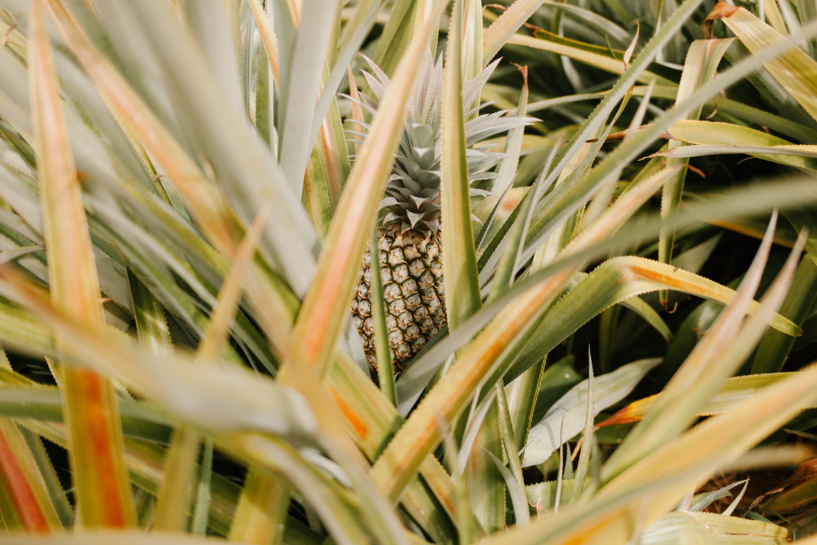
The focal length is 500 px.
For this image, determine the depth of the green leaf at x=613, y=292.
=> 50.9 centimetres from the camera.
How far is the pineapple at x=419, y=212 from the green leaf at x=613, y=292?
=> Estimated: 22.8 centimetres.
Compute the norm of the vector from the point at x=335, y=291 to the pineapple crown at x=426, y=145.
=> Roughly 26.2 centimetres in a straight line.
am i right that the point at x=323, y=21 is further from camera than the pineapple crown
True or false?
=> false
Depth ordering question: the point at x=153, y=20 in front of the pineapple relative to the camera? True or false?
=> true
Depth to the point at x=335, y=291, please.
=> It's roughly 34.1 centimetres from the lens.
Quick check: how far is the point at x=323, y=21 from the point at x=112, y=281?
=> About 35.4 centimetres.
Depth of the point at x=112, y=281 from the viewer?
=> 51.8 centimetres, roughly.
